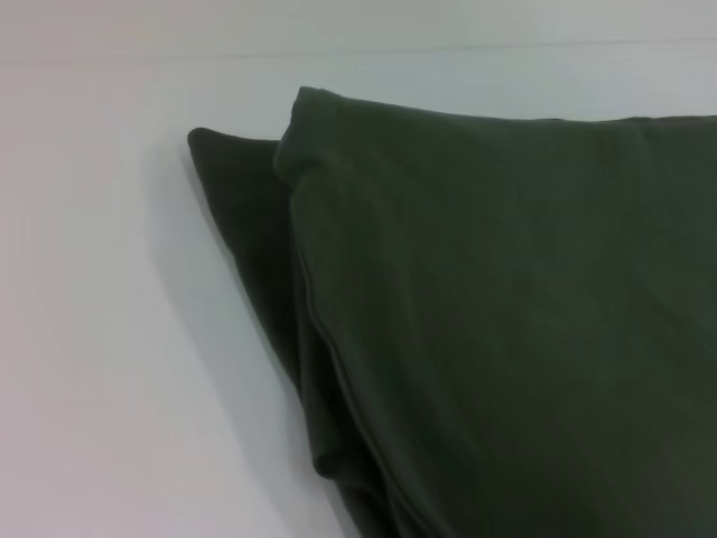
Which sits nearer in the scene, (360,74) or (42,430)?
(42,430)

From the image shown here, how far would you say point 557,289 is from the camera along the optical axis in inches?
10.97

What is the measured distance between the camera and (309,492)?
8.00 inches

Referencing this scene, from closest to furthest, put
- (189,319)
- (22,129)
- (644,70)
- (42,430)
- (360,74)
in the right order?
(42,430), (189,319), (22,129), (360,74), (644,70)

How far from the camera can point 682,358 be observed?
27.1cm

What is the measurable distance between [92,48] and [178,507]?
23.2 centimetres

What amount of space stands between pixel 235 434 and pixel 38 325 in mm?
73

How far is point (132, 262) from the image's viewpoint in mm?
246

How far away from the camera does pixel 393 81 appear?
0.378 metres

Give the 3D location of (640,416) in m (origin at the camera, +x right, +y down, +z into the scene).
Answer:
(0.101, 0.050, 0.241)

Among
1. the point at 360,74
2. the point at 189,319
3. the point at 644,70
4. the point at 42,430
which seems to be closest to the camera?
the point at 42,430

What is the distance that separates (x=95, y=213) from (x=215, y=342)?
0.238ft

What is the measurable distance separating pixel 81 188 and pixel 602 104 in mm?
307

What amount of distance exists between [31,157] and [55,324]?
84 millimetres

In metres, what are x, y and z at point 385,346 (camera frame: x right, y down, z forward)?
(0.012, 0.025, 0.228)

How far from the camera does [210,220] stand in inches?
10.62

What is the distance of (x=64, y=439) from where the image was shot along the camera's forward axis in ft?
0.643

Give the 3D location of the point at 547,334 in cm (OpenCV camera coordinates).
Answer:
(7.4, 2.3, 25.8)

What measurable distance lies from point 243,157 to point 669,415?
19.3cm

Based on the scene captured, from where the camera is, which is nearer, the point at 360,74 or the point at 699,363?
the point at 699,363

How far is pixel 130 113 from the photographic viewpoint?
302 millimetres

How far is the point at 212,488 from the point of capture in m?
0.197
